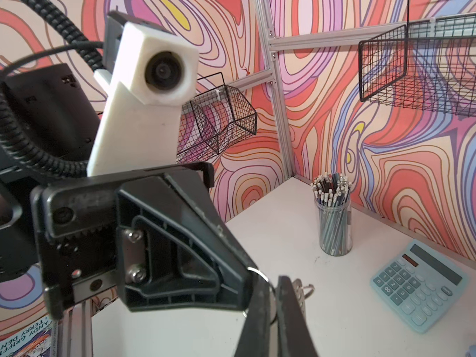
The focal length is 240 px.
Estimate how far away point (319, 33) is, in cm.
60.2
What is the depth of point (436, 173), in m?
0.532
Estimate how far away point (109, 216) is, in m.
0.123
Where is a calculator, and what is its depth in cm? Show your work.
Position in the image: (421, 283)
Edges: (393, 311), (445, 256)
Apparent span = sqrt((445 - 393)**2 + (311 - 256)**2) = 76 px
True span ~ 15.6 cm
Distance = focal length * true span / apparent span = 240 * 15.6 / 76 = 49.3 cm
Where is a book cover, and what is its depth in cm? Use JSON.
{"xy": [29, 348], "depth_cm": 51.3}
